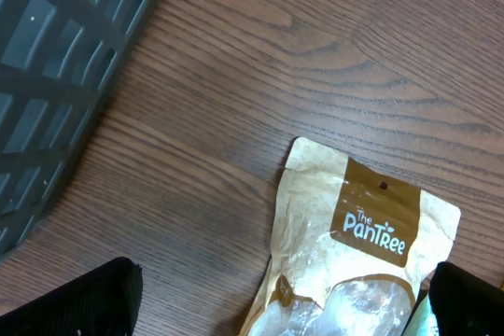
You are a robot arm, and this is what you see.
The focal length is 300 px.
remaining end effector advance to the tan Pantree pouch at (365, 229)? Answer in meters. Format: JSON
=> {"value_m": 0.103}
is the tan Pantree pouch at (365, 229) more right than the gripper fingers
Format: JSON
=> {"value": true}
